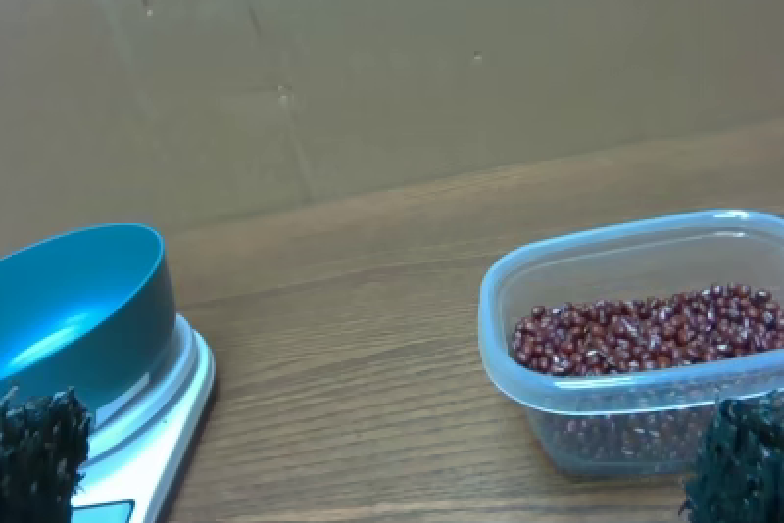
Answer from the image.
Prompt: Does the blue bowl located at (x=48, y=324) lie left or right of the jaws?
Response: Left

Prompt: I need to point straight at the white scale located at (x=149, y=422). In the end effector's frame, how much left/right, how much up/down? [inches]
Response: Left by 5.6 in, then down by 7.6 in

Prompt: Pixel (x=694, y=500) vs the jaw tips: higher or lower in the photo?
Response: Lower

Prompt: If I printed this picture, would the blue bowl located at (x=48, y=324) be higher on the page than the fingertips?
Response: Yes

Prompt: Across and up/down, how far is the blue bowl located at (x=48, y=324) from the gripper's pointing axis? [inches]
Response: Left by 9.5 in, then down by 7.4 in

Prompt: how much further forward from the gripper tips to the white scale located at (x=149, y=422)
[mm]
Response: About 200 mm

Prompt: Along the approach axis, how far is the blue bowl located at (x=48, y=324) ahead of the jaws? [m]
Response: About 0.285 m

